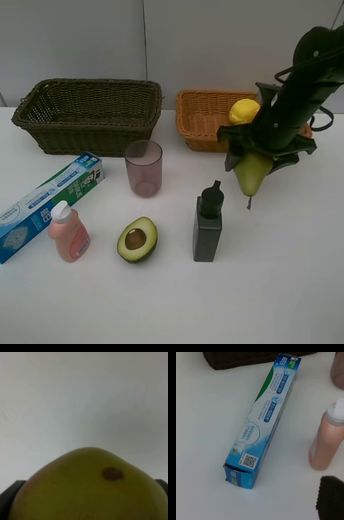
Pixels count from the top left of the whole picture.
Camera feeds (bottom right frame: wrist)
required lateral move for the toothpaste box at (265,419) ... right
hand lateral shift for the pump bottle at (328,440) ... 112 mm to the right
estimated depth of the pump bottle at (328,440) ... 300 mm
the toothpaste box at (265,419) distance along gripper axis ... 223 mm
